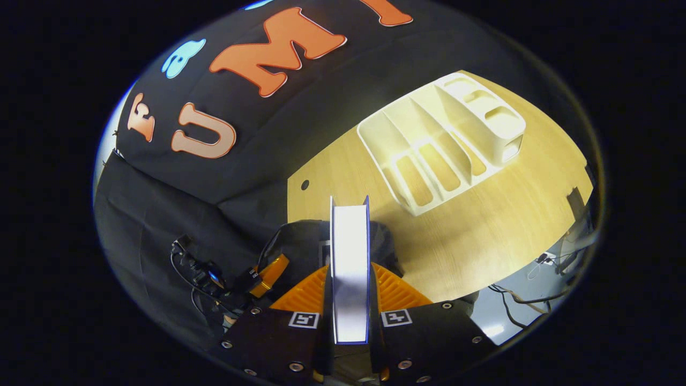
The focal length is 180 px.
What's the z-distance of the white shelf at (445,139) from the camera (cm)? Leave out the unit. 40.9
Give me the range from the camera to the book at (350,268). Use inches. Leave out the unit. 5.1
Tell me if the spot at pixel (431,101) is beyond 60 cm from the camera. no
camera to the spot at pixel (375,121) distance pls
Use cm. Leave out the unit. 38.3
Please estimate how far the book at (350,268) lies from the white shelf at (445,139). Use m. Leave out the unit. 0.474
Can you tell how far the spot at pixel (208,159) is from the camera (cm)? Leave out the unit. 59.5
